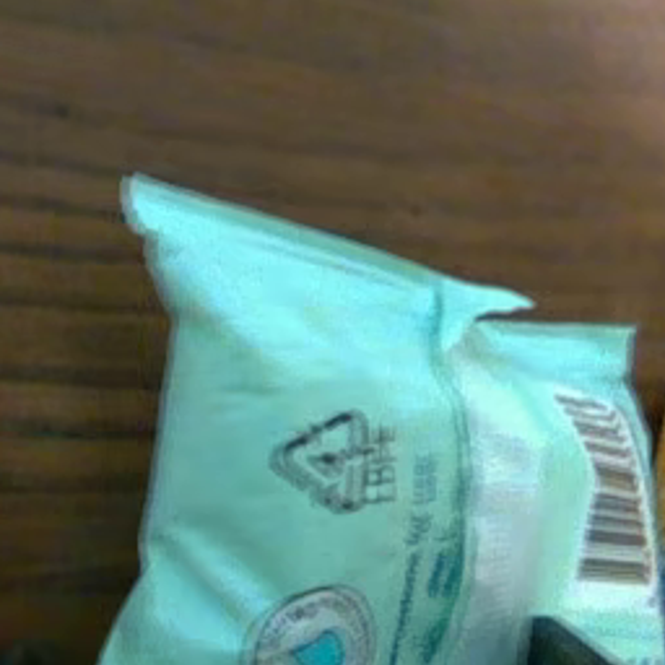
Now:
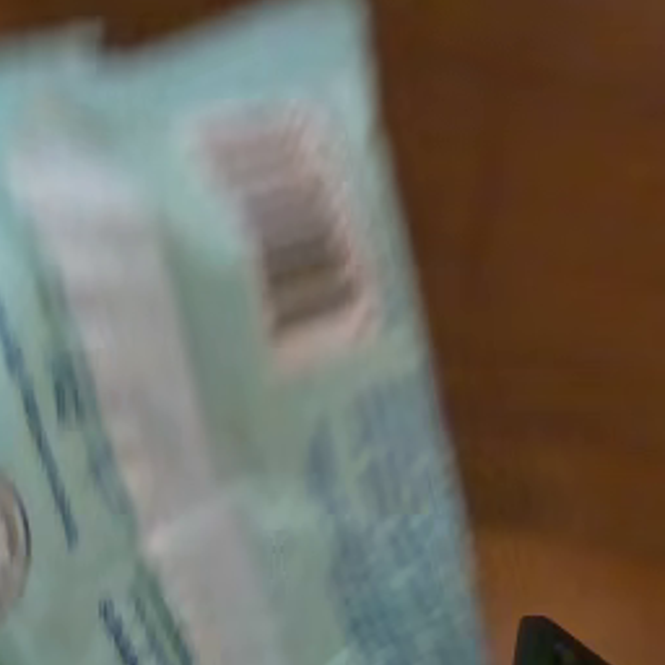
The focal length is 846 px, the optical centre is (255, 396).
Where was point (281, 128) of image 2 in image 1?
moved
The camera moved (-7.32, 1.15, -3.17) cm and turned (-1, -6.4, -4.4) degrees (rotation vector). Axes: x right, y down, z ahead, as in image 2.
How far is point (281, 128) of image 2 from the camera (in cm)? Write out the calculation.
Same point in image 1: it moved, so can't triangulate
Estimated depth ≈ 10.9 cm
